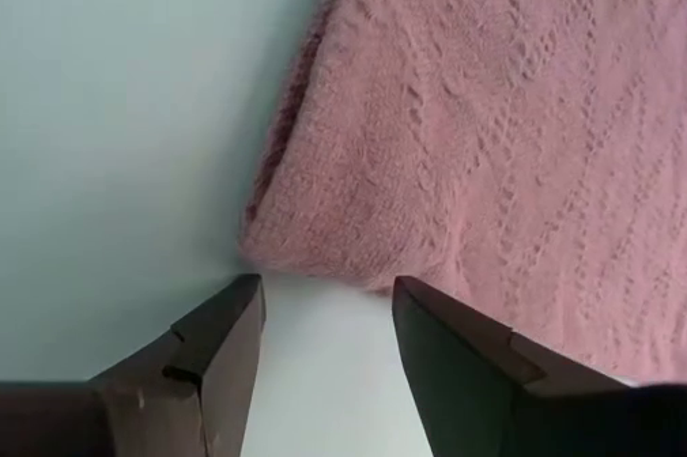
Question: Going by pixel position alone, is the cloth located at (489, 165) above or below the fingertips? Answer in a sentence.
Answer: The cloth located at (489, 165) appears above the fingertips in the image.

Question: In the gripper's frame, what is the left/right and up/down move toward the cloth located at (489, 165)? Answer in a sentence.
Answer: Move 5.6 centimetres to the right and 2.3 centimetres up.

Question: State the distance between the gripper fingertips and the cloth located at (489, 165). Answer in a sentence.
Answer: The cloth lies roughly 7.4 centimetres from the fingertips.

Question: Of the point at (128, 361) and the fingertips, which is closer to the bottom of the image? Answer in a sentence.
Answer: The point at (128, 361) is closer to the bottom edge than the fingertips.

